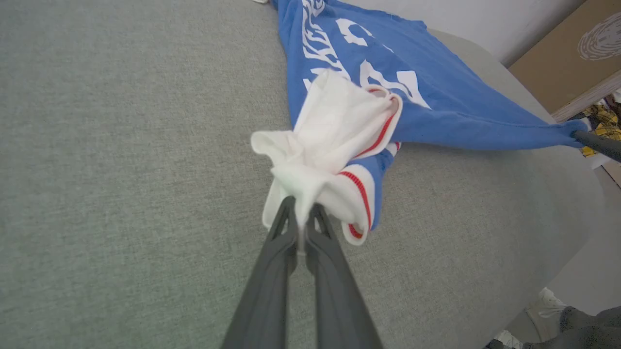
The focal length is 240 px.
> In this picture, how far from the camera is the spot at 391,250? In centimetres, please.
17.4
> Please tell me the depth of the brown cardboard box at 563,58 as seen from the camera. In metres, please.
0.806
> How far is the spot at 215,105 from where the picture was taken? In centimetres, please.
17.2
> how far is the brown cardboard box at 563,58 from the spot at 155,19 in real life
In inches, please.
48.7
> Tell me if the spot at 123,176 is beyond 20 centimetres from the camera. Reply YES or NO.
NO
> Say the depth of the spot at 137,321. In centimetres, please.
10.7
